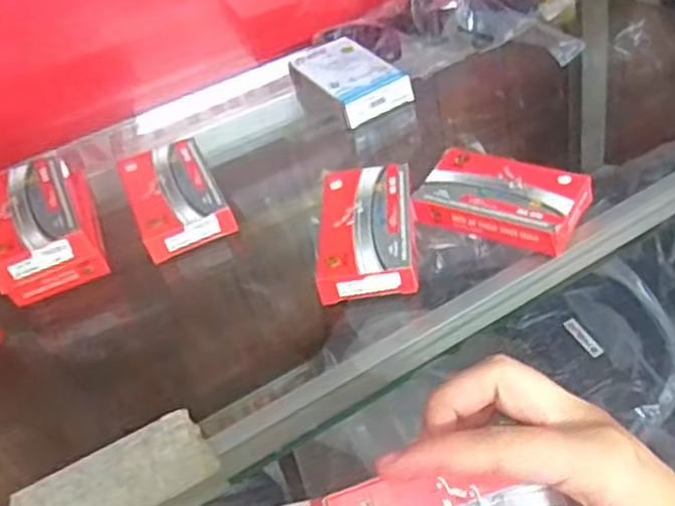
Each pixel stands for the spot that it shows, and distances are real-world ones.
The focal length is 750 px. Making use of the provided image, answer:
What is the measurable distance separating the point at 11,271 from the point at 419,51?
351mm

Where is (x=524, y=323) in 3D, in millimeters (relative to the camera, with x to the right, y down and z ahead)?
(196, 73, 763)

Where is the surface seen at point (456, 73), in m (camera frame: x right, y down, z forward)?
(0.142, -0.211, 0.869)

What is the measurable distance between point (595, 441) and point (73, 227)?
34.9 cm

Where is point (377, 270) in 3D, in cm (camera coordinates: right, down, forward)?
(2.5, 1.0, 43.2)

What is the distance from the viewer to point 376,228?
18.03 inches

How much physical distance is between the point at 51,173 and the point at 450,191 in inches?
10.44

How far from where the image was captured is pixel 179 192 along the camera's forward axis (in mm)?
528

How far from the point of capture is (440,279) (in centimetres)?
83.2

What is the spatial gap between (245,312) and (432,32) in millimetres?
412

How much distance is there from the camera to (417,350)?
45.7cm

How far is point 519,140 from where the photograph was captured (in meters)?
0.892

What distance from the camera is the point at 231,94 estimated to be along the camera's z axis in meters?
0.697

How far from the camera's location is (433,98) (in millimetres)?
894

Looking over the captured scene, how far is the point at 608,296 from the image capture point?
0.766 m

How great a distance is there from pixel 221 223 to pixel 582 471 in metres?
0.313

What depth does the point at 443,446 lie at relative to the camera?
277 millimetres

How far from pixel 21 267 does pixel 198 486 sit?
186 millimetres
